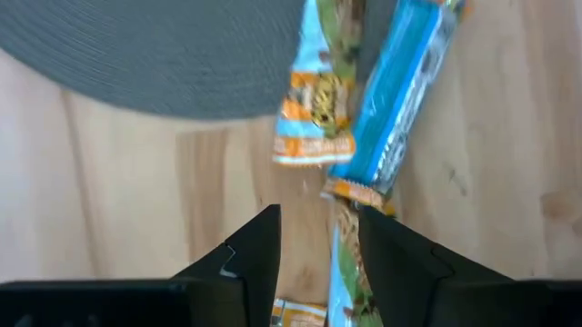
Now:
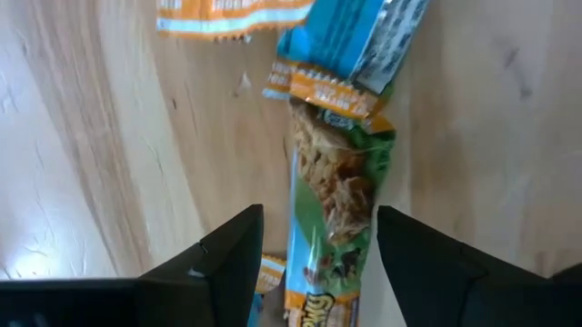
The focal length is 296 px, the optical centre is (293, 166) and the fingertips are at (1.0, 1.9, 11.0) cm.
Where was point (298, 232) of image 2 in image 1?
[339, 280]
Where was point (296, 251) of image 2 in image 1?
[337, 295]
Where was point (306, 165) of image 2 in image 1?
[346, 234]
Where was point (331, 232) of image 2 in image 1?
[361, 279]
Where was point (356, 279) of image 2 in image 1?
[379, 318]
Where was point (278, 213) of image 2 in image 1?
[322, 272]
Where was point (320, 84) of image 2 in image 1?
[353, 187]
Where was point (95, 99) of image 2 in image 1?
[212, 194]
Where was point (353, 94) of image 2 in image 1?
[371, 193]
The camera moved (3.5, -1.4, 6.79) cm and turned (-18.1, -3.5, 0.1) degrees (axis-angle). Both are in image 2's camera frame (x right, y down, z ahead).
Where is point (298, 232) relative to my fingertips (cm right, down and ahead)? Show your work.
In image 1: (339, 280)
Lens distortion: small
Corrected for the turn = (339, 280) rotated by (18.1, 3.5, -0.1) degrees = (354, 182)
Disparity in x = 354 - 298 = 56 px
Pixels from centre = 354 - 293 = 61 px
Depth = (focal length * move right - pixels from centre * move ahead) / disparity = (296 * 3.5 - 61 * 6.79) / 56 = (1036 - 414.19) / 56 = 621.81 / 56 = 11.1 cm
Right of the camera = (x - centre x) * depth / focal length = (298 - 293) * 11.1 / 296 = 0.2 cm
Down from the camera = (y - centre y) * depth / focal length = (232 - 166) * 11.1 / 296 = 2.5 cm
From the fingertips = (right, down, depth) - fingertips = (0.2, 2.5, 11.1) - (1.0, 1.9, 11.0) = (-0.8, 0.6, 0.1) cm
Between the fingers? yes
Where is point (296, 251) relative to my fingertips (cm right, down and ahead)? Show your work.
In image 1: (337, 295)
Lens distortion: small
Corrected for the turn = (337, 295) rotated by (18.1, 3.5, -0.1) degrees = (352, 195)
Disparity in x = 352 - 296 = 56 px
Pixels from centre = 352 - 293 = 59 px
Depth = (focal length * move right - pixels from centre * move ahead) / disparity = (296 * 3.5 - 59 * 6.79) / 56 = (1036 - 400.61) / 56 = 635.39 / 56 = 11.3 cm
Right of the camera = (x - centre x) * depth / focal length = (296 - 293) * 11.3 / 296 = 0.1 cm
Down from the camera = (y - centre y) * depth / focal length = (251 - 166) * 11.3 / 296 = 3.2 cm
From the fingertips = (right, down, depth) - fingertips = (0.1, 3.2, 11.3) - (1.0, 1.9, 11.0) = (-0.9, 1.3, 0.3) cm
Between the fingers? maybe
